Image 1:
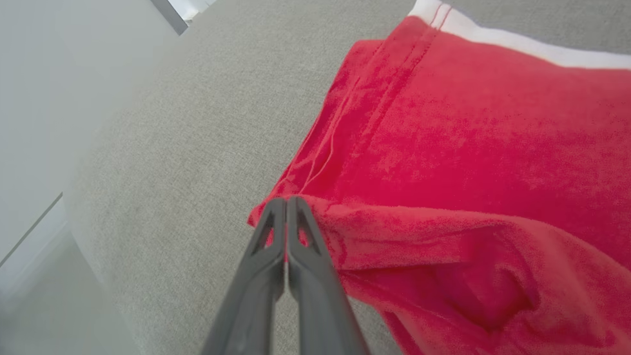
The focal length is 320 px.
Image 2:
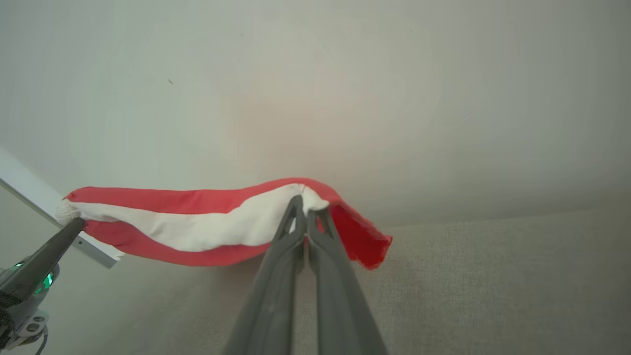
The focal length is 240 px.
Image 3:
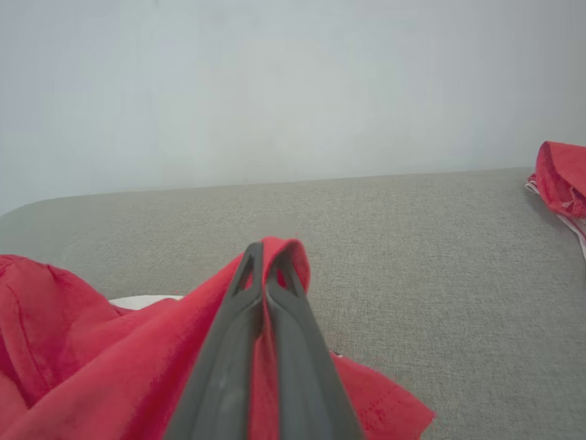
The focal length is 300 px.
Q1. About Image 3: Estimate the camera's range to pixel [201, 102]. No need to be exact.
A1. ~55 cm

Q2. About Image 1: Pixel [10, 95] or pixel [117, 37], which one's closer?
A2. pixel [10, 95]

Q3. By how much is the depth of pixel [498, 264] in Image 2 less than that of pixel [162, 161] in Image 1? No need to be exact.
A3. 13 cm

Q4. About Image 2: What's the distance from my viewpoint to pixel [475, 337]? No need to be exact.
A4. ~17 cm

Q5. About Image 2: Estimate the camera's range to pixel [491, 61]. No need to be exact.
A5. ~24 cm

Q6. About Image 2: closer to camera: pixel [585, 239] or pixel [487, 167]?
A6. pixel [585, 239]

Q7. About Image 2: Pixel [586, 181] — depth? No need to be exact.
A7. ~28 cm

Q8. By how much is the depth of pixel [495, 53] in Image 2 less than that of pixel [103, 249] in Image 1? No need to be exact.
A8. 7 cm

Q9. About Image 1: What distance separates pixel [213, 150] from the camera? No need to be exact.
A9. ~31 cm

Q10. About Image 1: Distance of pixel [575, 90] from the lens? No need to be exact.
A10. ~18 cm

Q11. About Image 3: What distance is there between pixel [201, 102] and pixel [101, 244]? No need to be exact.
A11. ~32 cm

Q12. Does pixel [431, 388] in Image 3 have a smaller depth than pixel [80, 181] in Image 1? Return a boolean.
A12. true

